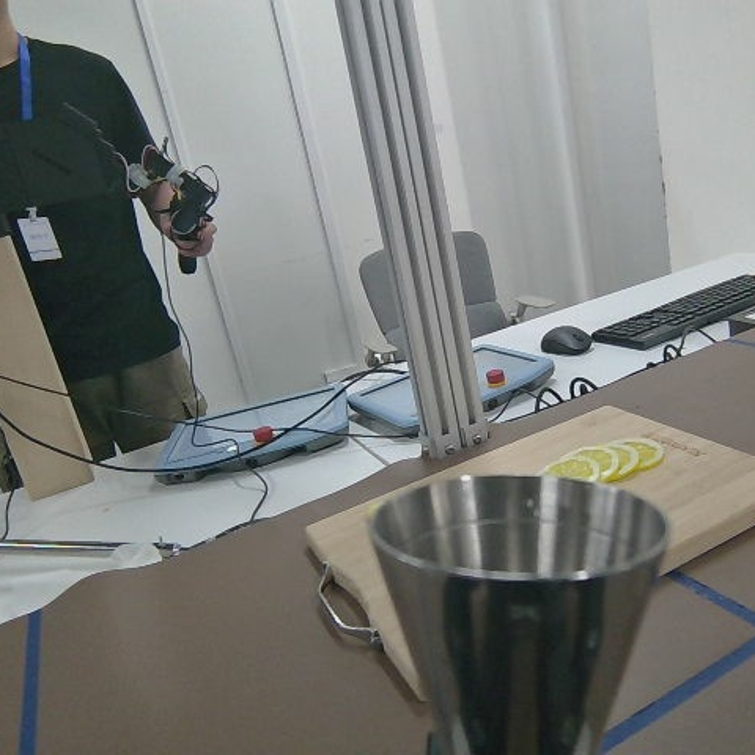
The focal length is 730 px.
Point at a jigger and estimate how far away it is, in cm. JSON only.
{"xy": [518, 578], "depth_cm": 17.5}
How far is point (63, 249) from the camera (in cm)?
145.5
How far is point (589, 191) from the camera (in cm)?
272.7
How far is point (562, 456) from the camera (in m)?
0.652
